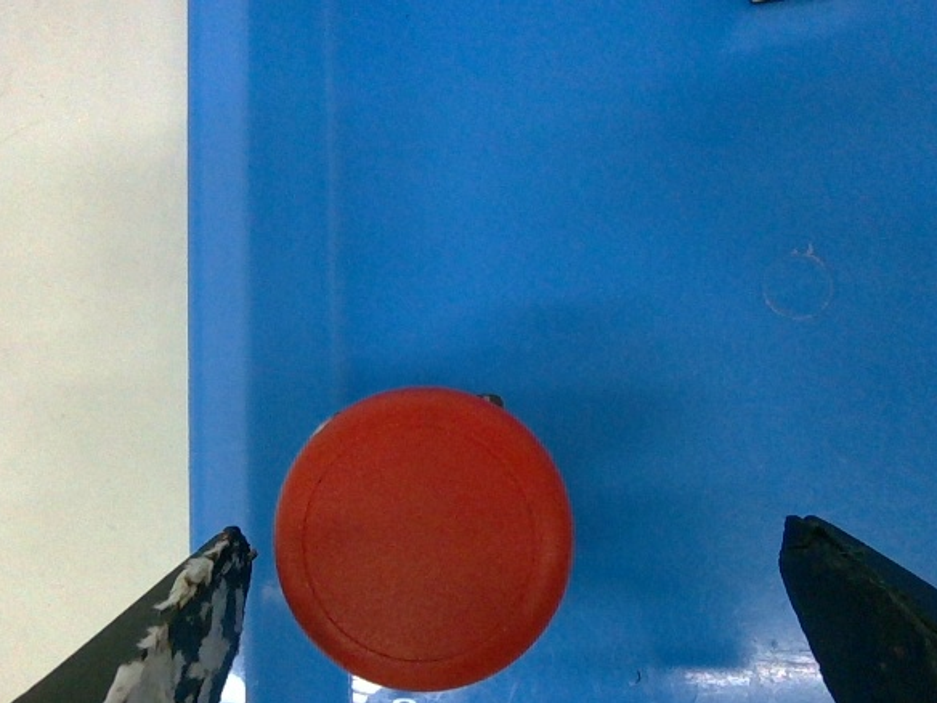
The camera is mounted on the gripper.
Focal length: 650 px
In the gripper's own frame, the red button's up/down displacement from the approach line is 1.3 cm up.
To grasp the red button, the jaws have to slide left.
